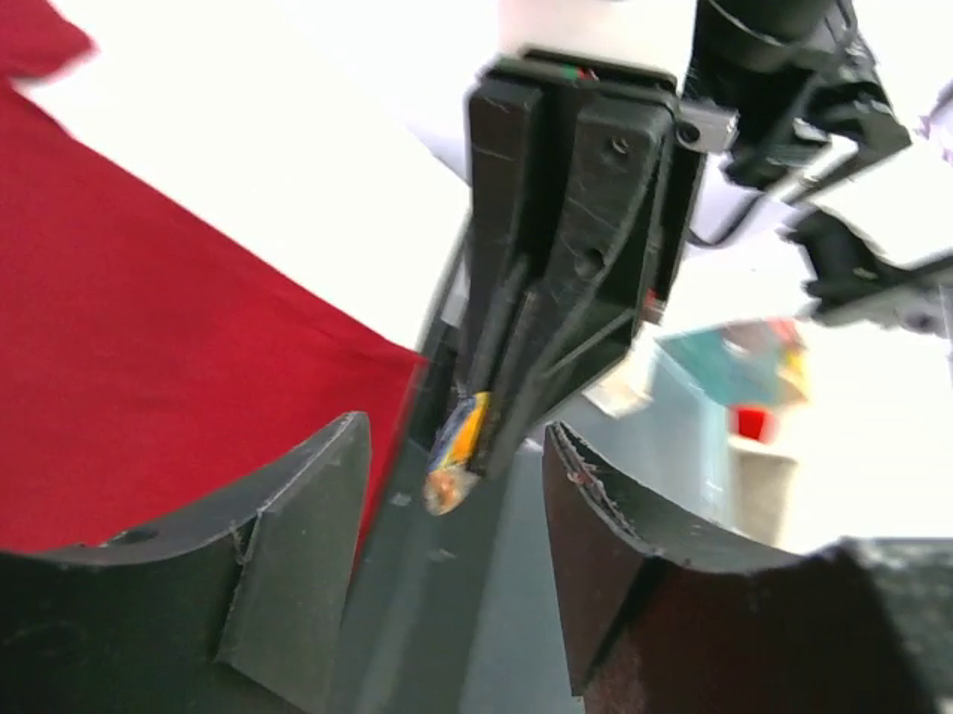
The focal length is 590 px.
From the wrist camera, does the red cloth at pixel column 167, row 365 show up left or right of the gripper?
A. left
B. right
A.
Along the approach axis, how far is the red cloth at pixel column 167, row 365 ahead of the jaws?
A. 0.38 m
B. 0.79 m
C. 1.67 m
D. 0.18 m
D.
